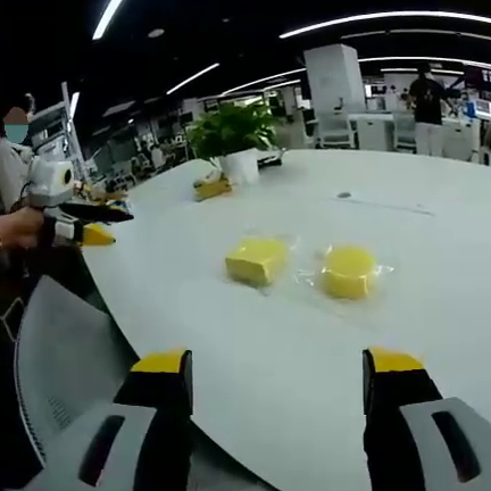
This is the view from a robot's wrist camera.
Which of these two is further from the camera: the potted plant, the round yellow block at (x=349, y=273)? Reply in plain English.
Out of the potted plant and the round yellow block at (x=349, y=273), the one further from the camera is the potted plant.
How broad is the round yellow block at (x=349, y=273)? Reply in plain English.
The real-world width of the round yellow block at (x=349, y=273) is close to 0.071 m.
